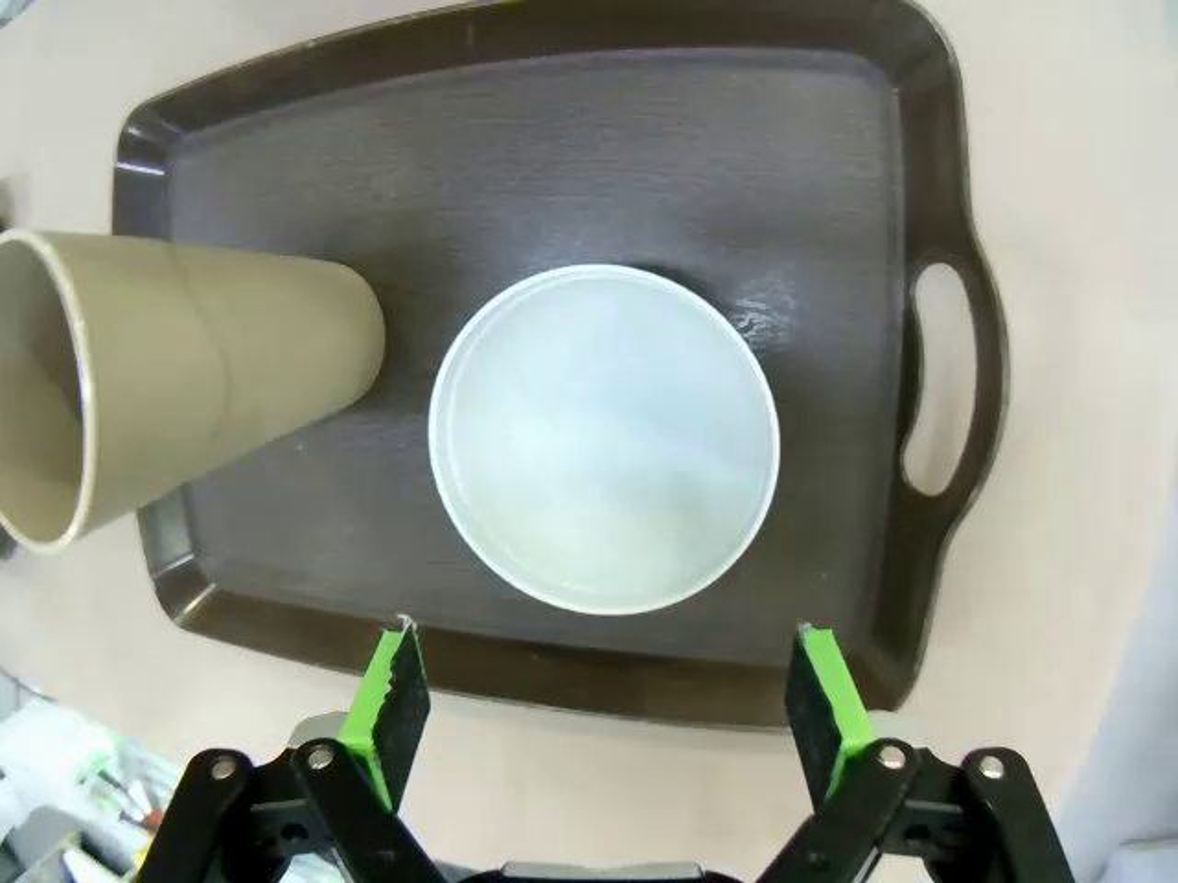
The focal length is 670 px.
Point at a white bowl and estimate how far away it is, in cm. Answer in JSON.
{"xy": [604, 438], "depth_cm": 25.9}
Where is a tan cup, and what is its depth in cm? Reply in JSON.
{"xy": [184, 387], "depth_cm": 15.1}
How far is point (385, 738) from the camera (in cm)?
10.8
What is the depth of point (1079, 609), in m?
0.239
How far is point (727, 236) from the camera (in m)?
0.233
